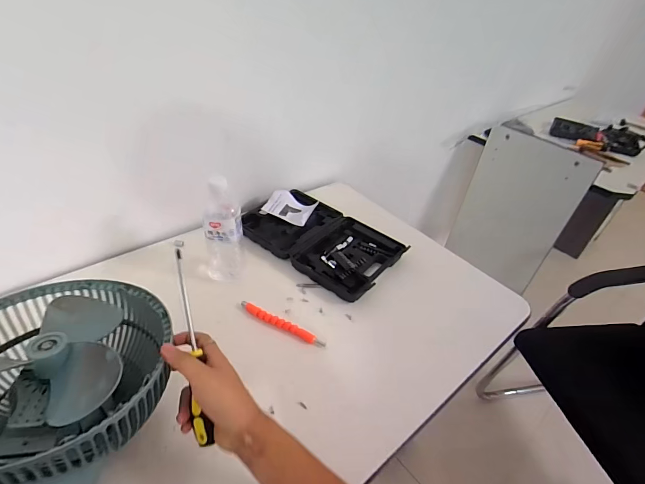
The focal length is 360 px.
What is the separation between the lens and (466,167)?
1388mm

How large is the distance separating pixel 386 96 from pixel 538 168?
604 millimetres

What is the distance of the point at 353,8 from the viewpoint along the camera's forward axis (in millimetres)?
1141

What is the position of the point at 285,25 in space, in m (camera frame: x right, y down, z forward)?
(-0.108, -0.637, 1.054)

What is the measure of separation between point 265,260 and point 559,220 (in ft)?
3.33

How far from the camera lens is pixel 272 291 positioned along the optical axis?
2.246 ft

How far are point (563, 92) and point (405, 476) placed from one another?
160.6 centimetres

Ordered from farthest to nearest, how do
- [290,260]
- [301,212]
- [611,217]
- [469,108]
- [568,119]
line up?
[611,217], [568,119], [469,108], [301,212], [290,260]

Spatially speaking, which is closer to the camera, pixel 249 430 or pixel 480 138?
pixel 249 430

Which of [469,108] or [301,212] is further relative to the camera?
[469,108]

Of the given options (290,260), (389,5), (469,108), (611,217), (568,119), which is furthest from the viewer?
(611,217)

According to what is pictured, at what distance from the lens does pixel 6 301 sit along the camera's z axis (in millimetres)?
458

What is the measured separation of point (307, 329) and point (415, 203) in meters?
0.97

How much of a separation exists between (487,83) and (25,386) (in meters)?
1.45

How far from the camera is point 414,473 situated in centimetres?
114.4

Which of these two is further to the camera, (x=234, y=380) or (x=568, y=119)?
(x=568, y=119)

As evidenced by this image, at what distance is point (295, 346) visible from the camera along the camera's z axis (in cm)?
60.0

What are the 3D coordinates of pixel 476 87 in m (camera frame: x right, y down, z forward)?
(0.544, -0.546, 1.269)

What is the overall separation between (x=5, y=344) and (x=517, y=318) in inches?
30.73

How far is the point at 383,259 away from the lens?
737 mm

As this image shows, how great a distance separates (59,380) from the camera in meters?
0.39

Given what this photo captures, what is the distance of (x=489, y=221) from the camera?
5.039 ft

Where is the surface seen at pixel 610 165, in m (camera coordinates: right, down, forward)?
(0.956, -0.253, 1.191)
